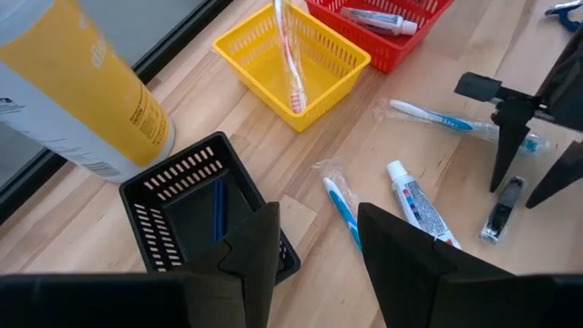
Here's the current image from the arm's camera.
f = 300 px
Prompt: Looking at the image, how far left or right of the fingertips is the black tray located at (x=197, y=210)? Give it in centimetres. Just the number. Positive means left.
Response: +11.4

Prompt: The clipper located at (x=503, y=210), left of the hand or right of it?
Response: right

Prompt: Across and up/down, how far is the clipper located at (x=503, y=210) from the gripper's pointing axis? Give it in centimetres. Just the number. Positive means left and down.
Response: -19.2, +8.1

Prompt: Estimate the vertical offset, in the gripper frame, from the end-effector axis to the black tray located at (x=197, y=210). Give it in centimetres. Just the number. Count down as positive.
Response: +9.6

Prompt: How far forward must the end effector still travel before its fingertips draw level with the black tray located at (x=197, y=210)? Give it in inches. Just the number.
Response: 7.2

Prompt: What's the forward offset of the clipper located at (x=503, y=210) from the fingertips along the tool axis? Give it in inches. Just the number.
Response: 6.2

